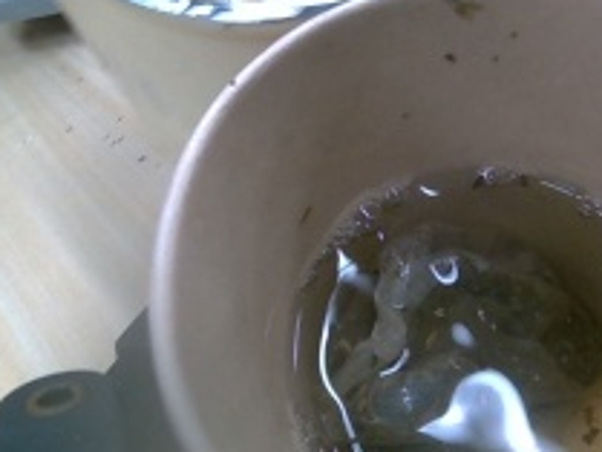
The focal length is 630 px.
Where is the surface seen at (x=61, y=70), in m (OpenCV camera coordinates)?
(-0.112, -0.075, 0.325)

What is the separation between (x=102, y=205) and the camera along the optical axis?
0.27 meters

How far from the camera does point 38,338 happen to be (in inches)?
9.36

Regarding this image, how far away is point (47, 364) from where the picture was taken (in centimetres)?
23.1

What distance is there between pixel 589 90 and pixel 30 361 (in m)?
0.20

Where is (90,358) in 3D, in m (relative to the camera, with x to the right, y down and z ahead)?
(-0.070, 0.045, 0.228)

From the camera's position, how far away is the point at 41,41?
1.124ft

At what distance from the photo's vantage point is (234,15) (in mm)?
89

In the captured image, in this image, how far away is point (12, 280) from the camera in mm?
255

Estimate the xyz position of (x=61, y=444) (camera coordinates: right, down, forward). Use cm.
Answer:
(-2.2, 2.1, 6.4)

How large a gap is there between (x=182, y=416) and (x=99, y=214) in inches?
8.22

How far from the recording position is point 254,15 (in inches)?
3.41

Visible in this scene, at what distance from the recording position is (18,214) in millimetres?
275

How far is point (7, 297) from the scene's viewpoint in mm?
252
